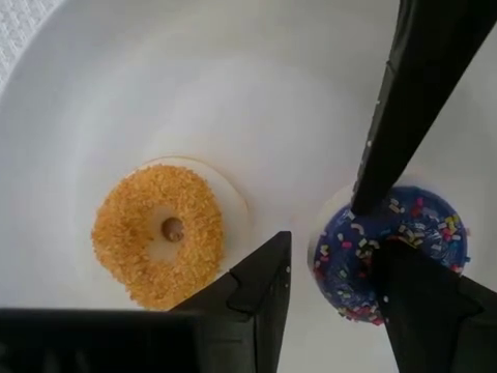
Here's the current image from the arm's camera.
If the orange crumbed donut seen at (158, 233) tows the blue sprinkled donut seen at (414, 224) behind it, which way is the pair heading in the image, right or left?
=> left
Which object has less sideways clearance from the picture's left border, the blue sprinkled donut seen at (414, 224) or the orange crumbed donut seen at (158, 233)?
=> the orange crumbed donut
